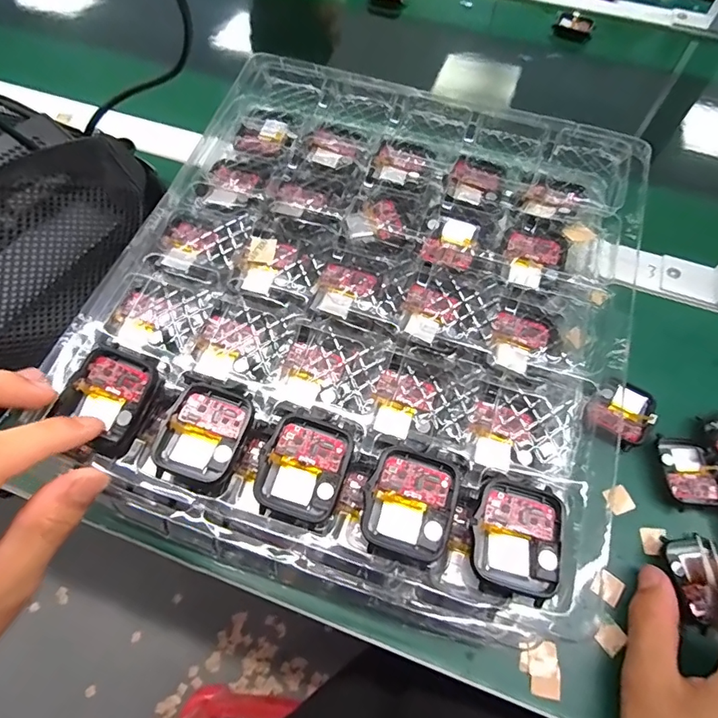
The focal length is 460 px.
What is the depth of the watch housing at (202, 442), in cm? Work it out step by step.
Endpoints: (227, 391), (187, 483)
Physical size ≈ 4.7 cm
Size in the image = √((227 - 187)² + (483 - 391)²) = 100 px
Depth = focal length · physical size / size in the image = 460 · 4.7 / 100 = 21.6 cm
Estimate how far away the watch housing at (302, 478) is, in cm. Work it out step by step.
Endpoints: (317, 422), (285, 520)
Physical size ≈ 4.7 cm
Size in the image = √((317 - 285)² + (520 - 422)²) = 103 px
Depth = focal length · physical size / size in the image = 460 · 4.7 / 103 = 21.0 cm
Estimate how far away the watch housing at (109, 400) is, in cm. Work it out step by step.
Endpoints: (148, 357), (90, 448)
Physical size ≈ 5.1 cm
Size in the image = √((148 - 90)² + (448 - 357)²) = 108 px
Depth = focal length · physical size / size in the image = 460 · 5.1 / 108 = 21.7 cm
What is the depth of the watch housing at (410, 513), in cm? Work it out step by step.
Endpoints: (425, 457), (394, 556)
Physical size ≈ 4.6 cm
Size in the image = √((425 - 394)² + (556 - 457)²) = 104 px
Depth = focal length · physical size / size in the image = 460 · 4.6 / 104 = 20.3 cm
